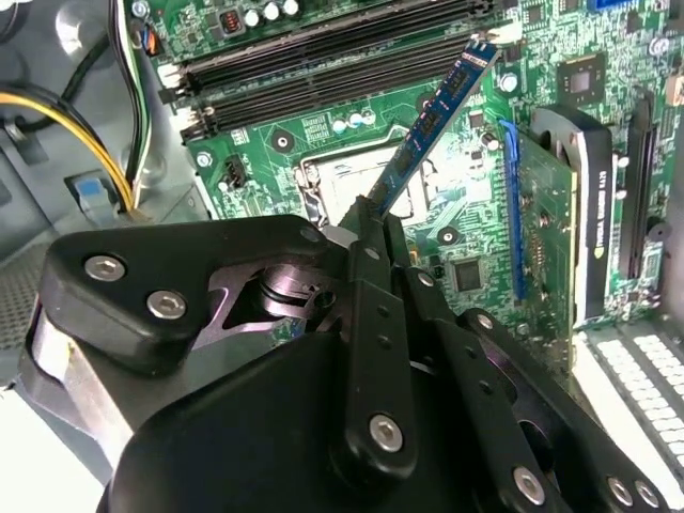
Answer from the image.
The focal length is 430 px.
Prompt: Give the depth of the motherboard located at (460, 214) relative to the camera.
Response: 23.6cm.

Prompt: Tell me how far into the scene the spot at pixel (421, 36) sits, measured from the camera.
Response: 19.2cm.

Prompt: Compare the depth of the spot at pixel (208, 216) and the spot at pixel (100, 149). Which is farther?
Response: The spot at pixel (208, 216).

